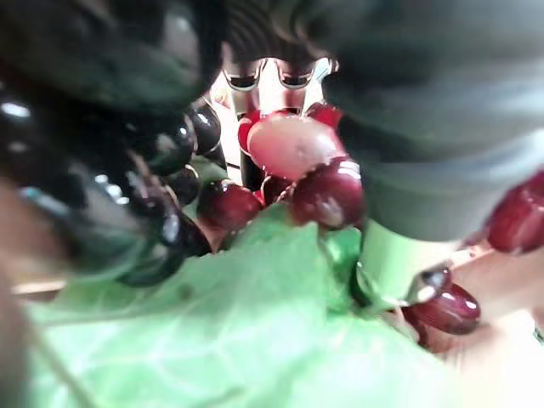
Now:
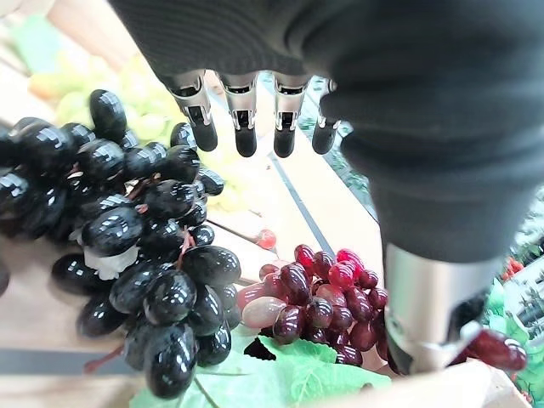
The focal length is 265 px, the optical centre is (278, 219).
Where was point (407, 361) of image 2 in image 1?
on the gripper
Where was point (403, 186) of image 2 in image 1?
on the gripper
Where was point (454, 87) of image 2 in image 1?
moved
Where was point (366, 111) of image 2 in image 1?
on the gripper
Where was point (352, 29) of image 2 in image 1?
on the gripper
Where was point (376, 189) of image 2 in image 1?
on the gripper
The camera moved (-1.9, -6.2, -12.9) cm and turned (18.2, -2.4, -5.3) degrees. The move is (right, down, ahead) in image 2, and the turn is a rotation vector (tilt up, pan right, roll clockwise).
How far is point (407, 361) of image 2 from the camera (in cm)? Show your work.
Match in image 1: it moves with the camera, so can't triangulate
Depth ≈ 8.8 cm
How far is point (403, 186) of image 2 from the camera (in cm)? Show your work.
Match in image 1: it moves with the camera, so can't triangulate
Depth ≈ 5.8 cm
